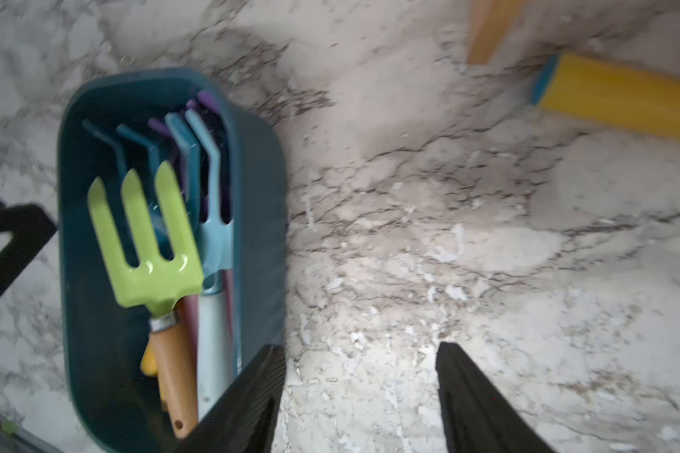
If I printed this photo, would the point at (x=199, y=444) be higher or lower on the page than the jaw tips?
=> In the photo, the point at (x=199, y=444) appears lower than the jaw tips.
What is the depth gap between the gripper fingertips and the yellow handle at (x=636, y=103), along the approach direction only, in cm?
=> 7.1 centimetres more.
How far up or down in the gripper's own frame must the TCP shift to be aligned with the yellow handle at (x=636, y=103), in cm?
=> It's 7.1 centimetres up in the gripper's frame.
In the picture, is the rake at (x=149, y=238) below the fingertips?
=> Nope.
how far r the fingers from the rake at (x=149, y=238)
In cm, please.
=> The gap is 16.9 centimetres.
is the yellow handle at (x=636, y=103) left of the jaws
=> Nope
